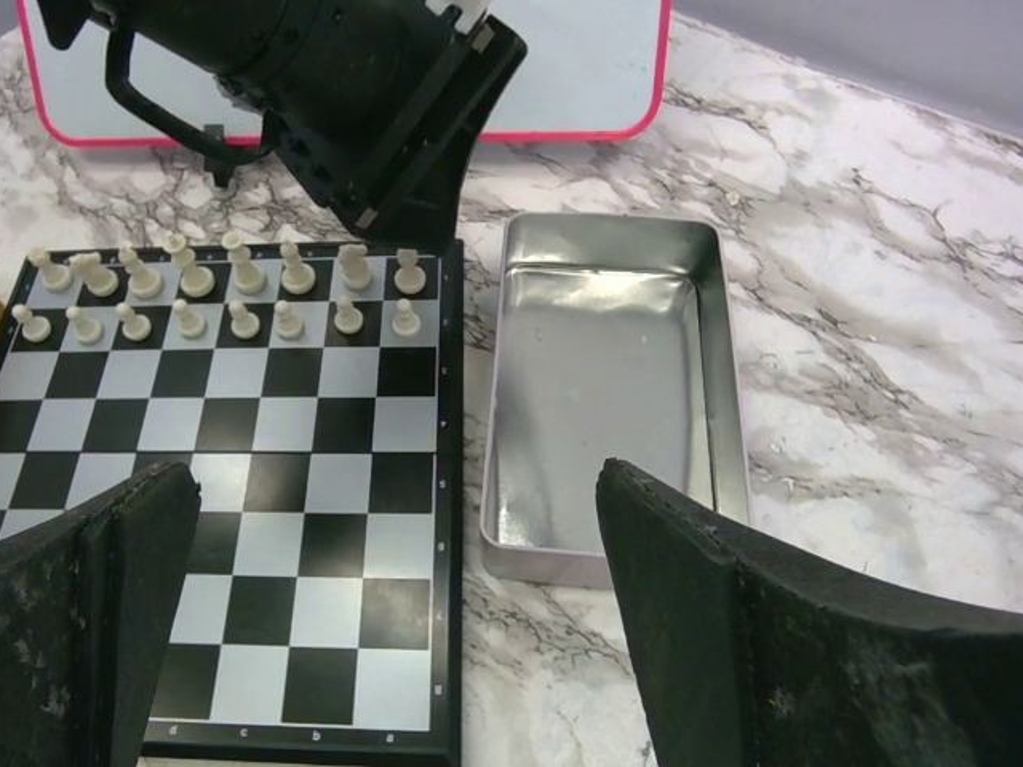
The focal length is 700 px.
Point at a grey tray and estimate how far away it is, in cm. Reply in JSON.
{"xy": [614, 352], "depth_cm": 39.1}
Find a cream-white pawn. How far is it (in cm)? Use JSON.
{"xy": [34, 323], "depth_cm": 41.1}
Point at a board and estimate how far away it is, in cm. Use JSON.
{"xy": [307, 424], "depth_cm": 36.8}
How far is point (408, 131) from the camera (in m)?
0.266
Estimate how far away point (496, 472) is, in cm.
36.1
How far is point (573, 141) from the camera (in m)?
0.443
